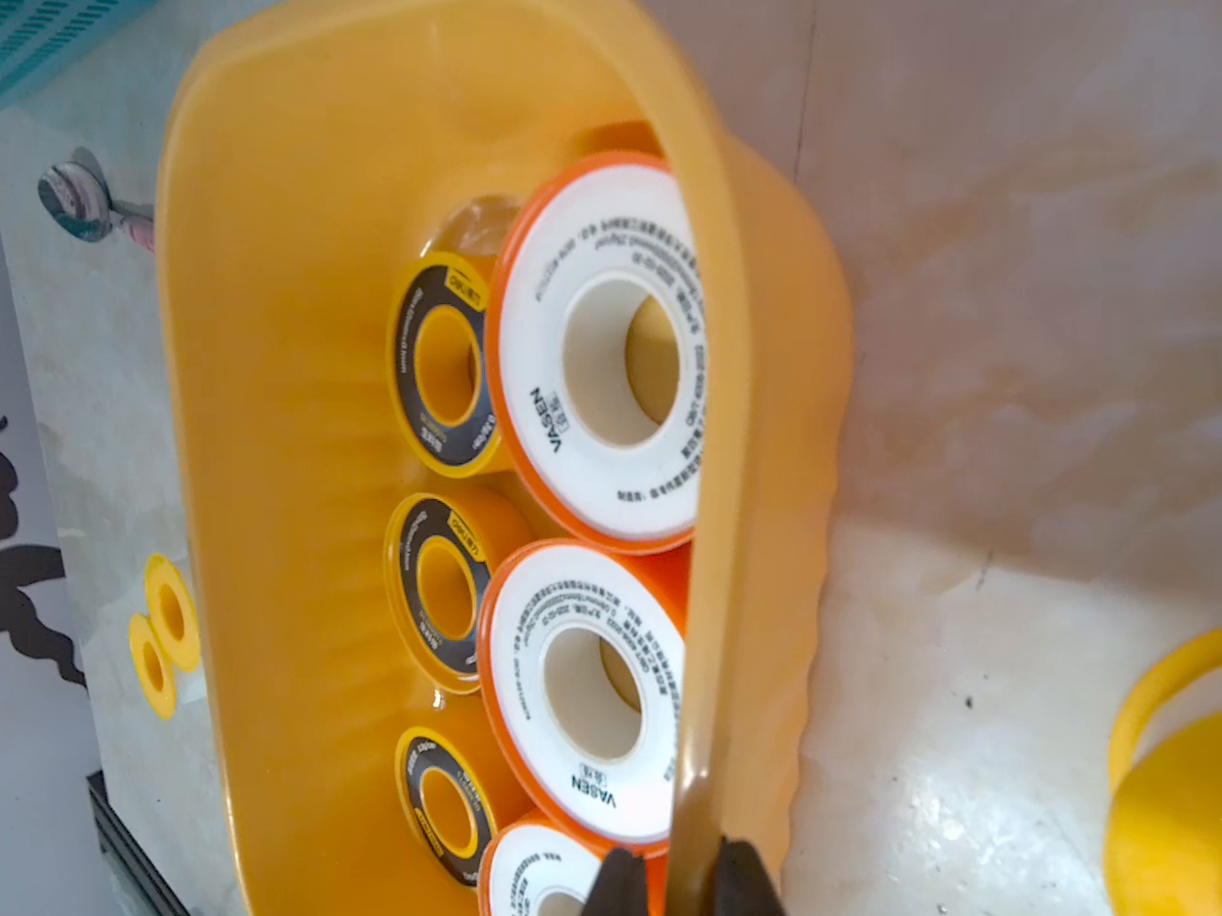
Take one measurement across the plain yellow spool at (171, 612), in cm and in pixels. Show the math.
Physical size ≈ 5.6 cm
Edges: (155, 555), (189, 671)
Size in pixels = sqrt((189 - 155)^2 + (671 - 555)^2) = 121 px
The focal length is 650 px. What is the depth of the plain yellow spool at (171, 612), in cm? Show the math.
Distance = focal length * physical size / size in pixels = 650 * 5.6 / 121 = 30.1 cm
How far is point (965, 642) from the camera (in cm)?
12.7
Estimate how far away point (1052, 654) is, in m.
0.118
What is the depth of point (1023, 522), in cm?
11.7
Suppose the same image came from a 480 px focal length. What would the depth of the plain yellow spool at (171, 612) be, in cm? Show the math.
Distance = focal length * physical size / size in pixels = 480 * 5.6 / 121 = 22.2 cm
